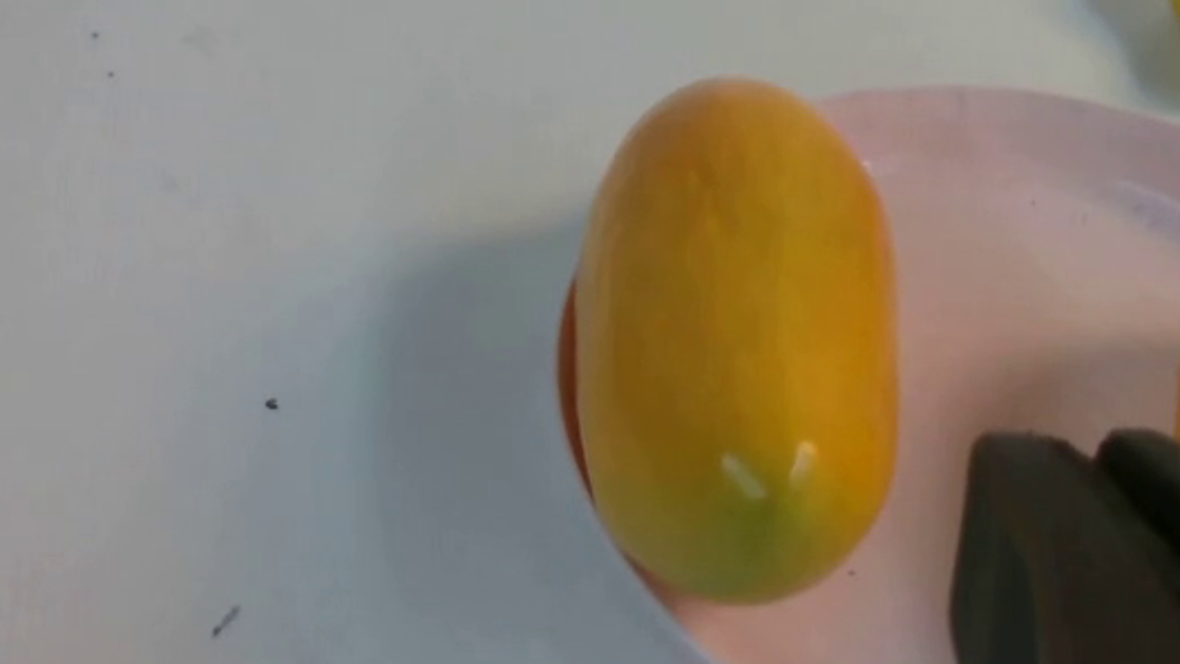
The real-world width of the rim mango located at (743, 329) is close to 5.0 centimeters.
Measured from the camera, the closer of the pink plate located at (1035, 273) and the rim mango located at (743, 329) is the rim mango.
